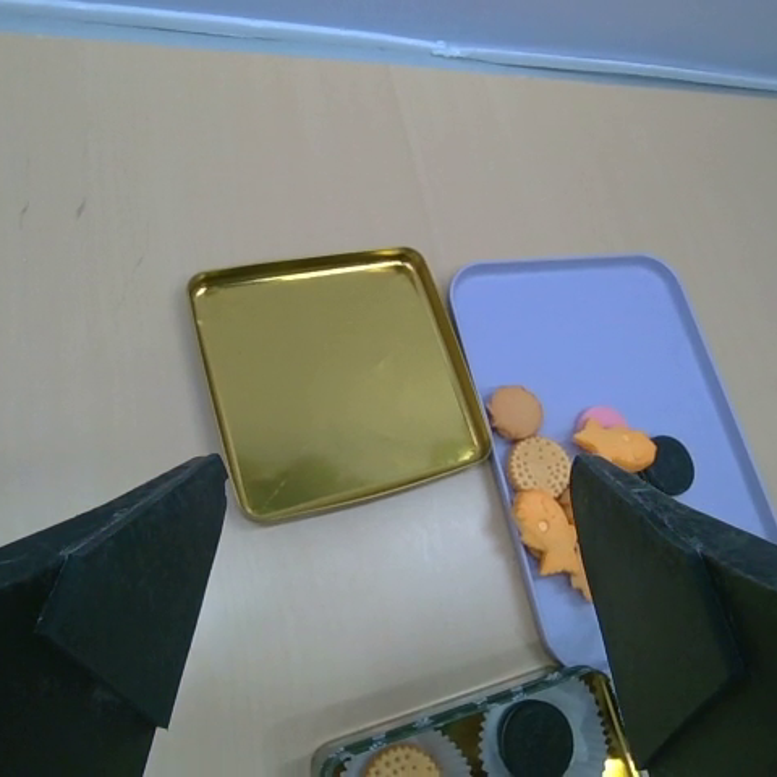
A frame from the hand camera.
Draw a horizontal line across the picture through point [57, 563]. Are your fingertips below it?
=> nope
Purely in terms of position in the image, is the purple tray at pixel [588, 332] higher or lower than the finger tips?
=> higher
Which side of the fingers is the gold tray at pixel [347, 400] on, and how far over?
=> left: 4.4 centimeters
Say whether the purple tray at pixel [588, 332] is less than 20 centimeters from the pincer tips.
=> nope
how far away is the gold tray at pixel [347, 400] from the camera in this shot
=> about 43.0 centimeters
